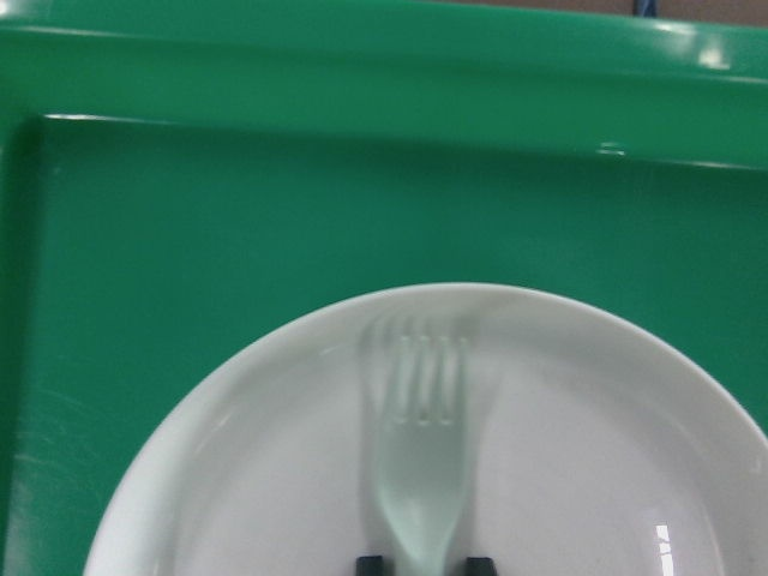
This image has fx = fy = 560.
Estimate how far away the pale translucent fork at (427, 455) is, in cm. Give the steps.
Actual size ≈ 2.5 cm
Edge pixels: (375, 455), (466, 455)
Size in the image = 466 − 375 = 91 px
Distance from the camera = focal length × actual size ÷ size in the image = 560 × 2.5 ÷ 91 = 15.4 cm
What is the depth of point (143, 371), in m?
0.16
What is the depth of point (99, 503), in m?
0.16
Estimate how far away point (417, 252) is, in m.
0.16
